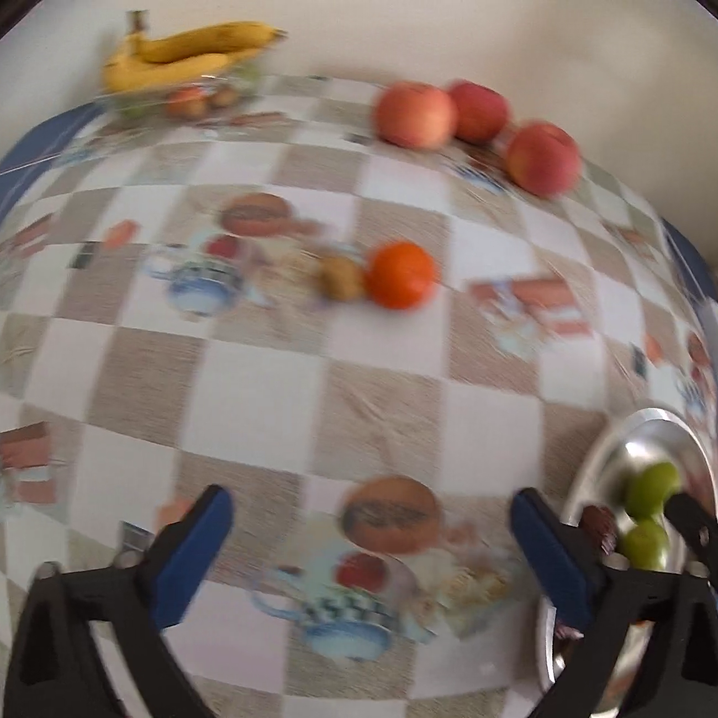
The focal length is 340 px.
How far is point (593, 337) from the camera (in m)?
0.209
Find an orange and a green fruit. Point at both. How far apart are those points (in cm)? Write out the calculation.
Orange: at (404, 275), depth ≈ 16.2 cm
Green fruit: at (649, 489), depth ≈ 15.7 cm
Offset across the image ≈ 20.5 cm
Depth offset = 16.2 - 15.7 = 0.5 cm
Straight-line distance = √(offset across the image² + depth offset²) = √(20.5² + 0.5²) = 20.5 cm
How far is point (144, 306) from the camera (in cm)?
16.4
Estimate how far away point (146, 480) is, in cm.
13.8
